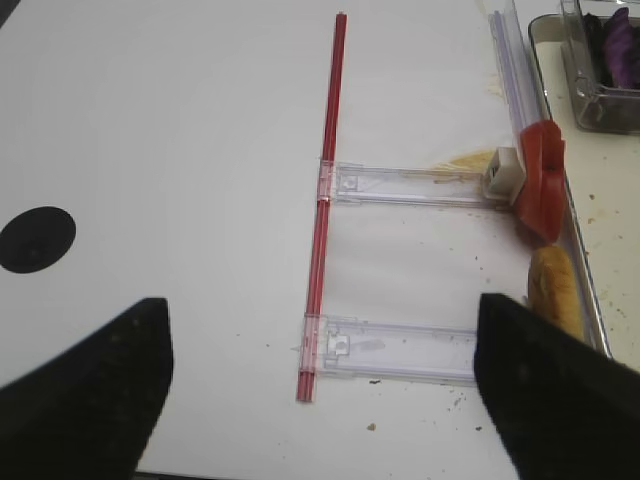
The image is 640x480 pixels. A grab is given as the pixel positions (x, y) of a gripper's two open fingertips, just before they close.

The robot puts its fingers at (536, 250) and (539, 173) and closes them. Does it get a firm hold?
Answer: No

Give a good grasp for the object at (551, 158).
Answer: [[476, 190], [581, 159]]

